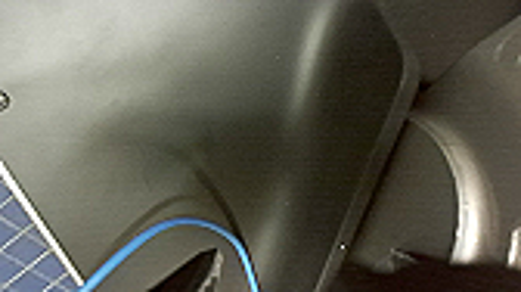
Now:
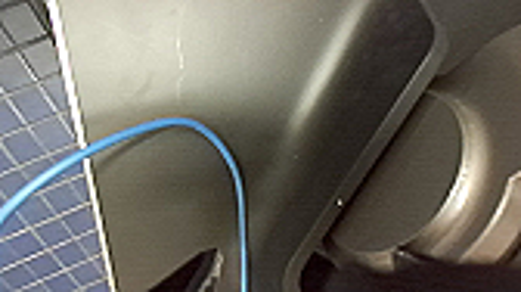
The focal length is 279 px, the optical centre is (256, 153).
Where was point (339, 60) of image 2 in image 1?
[307, 94]
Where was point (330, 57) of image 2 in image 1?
[297, 93]
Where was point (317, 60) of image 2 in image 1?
[284, 100]
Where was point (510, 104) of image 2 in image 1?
[500, 137]
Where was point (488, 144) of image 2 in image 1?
[484, 188]
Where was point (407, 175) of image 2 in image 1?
[405, 216]
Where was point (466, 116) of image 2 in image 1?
[455, 153]
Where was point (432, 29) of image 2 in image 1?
[399, 51]
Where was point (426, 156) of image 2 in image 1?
[421, 198]
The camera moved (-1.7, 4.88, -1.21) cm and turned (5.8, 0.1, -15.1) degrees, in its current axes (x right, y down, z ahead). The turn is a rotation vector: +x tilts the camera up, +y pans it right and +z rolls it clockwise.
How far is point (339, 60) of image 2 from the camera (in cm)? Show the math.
In image 1: (307, 94)
Lens distortion: small
With the camera's turn undone = (307, 94) rotated by (-5.8, -0.1, 15.1) degrees = (316, 138)
Parallax in y = 138 - 60 = 78 px
Pixels from centre = 138 - 153 = -15 px
Depth = (focal length * move down - pixels from centre * move ahead) / parallax = (279 * 4.88 - (-15) * (-1.21)) / 78 = (1361.52 - 18.15) / 78 = 1343.37 / 78 = 17.2 cm
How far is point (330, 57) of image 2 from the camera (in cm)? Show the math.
In image 1: (297, 93)
Lens distortion: small
With the camera's turn undone = (297, 93) rotated by (-5.8, -0.1, 15.1) degrees = (306, 134)
Parallax in y = 134 - 57 = 77 px
Pixels from centre = 134 - 153 = -19 px
Depth = (focal length * move down - pixels from centre * move ahead) / parallax = (279 * 4.88 - (-19) * (-1.21)) / 77 = (1361.52 - 22.99) / 77 = 1338.53 / 77 = 17.4 cm
